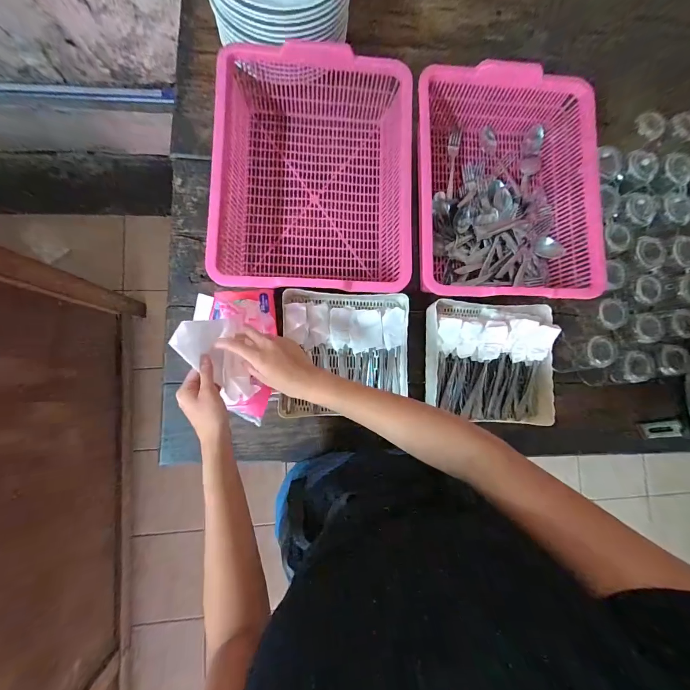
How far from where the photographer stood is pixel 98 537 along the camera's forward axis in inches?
37.37

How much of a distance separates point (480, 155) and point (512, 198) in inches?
4.29

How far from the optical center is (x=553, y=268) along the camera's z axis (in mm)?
605

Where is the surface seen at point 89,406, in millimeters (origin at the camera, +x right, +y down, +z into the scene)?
(-730, 174, 931)

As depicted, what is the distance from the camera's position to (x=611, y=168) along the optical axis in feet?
1.852

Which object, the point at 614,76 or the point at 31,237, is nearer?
the point at 614,76

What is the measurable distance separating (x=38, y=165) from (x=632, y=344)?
1.864 m

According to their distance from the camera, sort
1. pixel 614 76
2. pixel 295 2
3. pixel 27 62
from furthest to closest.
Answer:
pixel 27 62, pixel 614 76, pixel 295 2

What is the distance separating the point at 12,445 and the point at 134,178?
3.643ft

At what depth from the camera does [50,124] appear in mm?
1162

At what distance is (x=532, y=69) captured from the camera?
1.754ft

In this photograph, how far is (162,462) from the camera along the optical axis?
0.558 meters

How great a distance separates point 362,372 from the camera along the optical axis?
0.582 metres

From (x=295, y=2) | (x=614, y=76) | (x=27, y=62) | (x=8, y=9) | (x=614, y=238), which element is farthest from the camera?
(x=27, y=62)

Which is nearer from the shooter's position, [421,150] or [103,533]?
[421,150]

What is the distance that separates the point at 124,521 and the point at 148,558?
17.1cm

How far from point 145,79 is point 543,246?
50.83 inches

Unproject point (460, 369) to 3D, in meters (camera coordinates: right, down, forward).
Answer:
(0.205, 0.043, 0.579)

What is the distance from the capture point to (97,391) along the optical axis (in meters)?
0.963

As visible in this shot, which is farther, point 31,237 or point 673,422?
point 31,237

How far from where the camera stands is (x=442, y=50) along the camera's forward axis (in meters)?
0.693

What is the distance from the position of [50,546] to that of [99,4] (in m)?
1.382

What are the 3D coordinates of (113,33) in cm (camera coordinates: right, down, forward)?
(-65.0, -87.2, 91.3)
